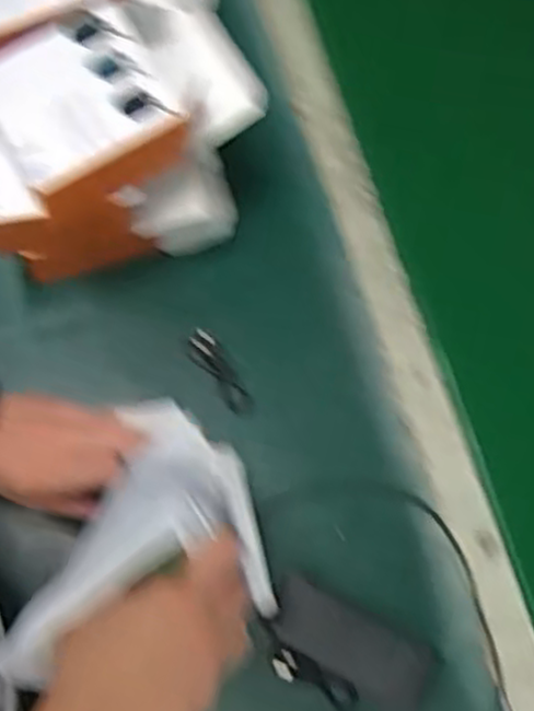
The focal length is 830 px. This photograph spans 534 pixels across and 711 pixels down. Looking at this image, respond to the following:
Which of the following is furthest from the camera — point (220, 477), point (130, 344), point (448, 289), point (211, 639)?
point (448, 289)

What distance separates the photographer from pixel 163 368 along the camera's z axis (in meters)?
0.706

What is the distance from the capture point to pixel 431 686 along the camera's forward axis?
0.594 meters

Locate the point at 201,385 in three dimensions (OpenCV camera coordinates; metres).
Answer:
(-0.056, 0.026, 0.703)

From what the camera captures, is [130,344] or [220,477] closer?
[220,477]

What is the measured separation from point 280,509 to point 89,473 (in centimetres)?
20.2

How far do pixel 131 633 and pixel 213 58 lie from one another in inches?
15.71

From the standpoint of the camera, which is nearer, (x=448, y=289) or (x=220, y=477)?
(x=220, y=477)

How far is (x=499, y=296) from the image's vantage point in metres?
1.019

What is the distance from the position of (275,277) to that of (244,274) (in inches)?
1.06

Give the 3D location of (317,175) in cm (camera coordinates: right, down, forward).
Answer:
(4.4, -15.9, 76.6)

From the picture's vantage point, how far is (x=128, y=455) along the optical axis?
51.6 centimetres

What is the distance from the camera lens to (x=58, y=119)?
0.543m

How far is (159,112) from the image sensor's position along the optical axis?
0.550 metres

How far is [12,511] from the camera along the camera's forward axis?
0.678 m

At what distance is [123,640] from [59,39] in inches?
15.35

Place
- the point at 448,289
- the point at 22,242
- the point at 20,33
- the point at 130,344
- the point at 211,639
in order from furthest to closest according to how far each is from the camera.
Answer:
the point at 448,289 → the point at 130,344 → the point at 22,242 → the point at 20,33 → the point at 211,639

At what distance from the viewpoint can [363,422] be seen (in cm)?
70.2

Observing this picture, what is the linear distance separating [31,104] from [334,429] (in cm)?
34.1

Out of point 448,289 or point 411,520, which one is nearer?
point 411,520

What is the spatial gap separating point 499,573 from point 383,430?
0.486ft

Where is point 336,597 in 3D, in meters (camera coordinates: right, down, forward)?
(0.053, 0.184, 0.624)

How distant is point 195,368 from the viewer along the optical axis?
70.6cm
